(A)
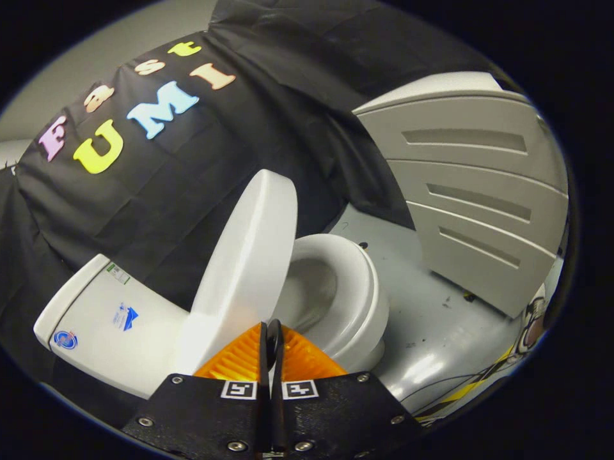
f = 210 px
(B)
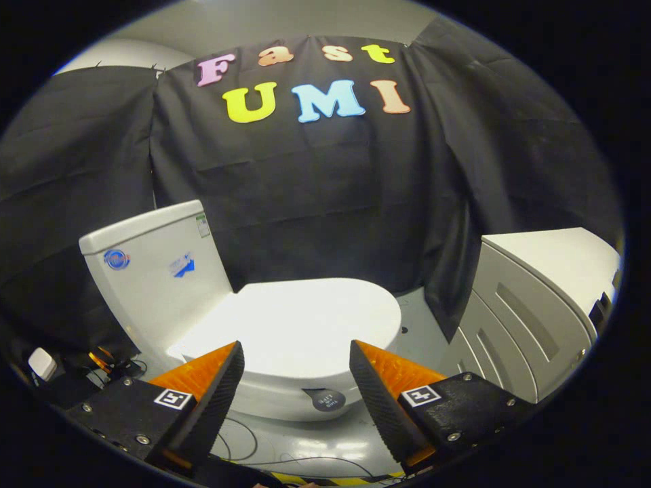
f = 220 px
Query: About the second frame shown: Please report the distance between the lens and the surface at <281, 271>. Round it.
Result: 115 cm.
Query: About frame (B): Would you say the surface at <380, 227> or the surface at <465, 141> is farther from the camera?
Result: The surface at <380, 227>.
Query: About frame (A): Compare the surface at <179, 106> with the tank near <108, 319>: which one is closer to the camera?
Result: The tank near <108, 319>.
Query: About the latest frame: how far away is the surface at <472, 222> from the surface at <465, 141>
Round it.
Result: 42 cm.
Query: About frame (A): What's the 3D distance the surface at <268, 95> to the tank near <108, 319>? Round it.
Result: 121 cm.
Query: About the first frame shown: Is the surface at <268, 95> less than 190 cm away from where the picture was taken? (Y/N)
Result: Y.
